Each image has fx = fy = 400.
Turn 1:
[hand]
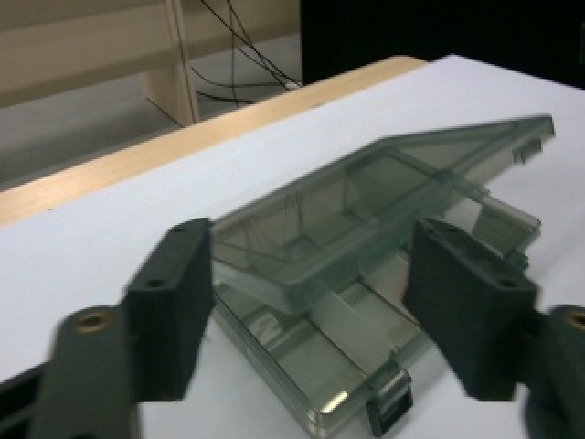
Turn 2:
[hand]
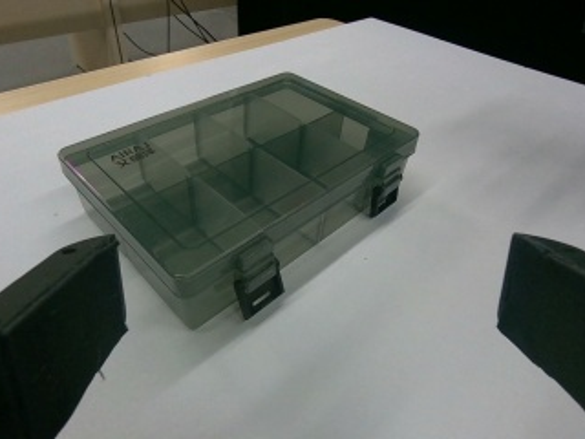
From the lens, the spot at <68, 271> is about 7 centimeters away.
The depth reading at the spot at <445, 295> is 22 centimeters.
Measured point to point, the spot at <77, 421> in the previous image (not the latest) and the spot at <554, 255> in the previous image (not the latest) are 31 centimeters apart.
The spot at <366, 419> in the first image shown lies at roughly 20 centimeters from the camera.
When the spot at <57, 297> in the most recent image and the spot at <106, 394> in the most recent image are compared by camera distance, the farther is the spot at <106, 394> in the most recent image.
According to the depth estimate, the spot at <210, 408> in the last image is 19 centimeters from the camera.
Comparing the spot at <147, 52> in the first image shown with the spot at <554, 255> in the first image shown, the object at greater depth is the spot at <147, 52> in the first image shown.
